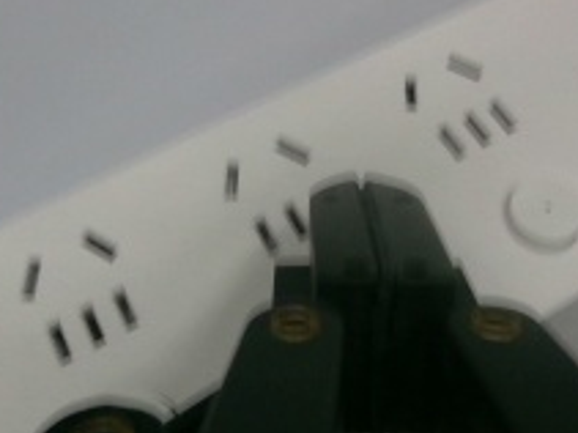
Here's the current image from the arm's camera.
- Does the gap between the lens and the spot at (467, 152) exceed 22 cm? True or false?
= False.
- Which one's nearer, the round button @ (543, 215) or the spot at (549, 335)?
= spot at (549, 335)
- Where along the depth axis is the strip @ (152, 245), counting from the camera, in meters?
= 0.116
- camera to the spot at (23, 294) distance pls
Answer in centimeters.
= 11.3
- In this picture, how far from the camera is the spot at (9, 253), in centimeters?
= 11.7
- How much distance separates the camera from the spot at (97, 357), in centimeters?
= 10.7
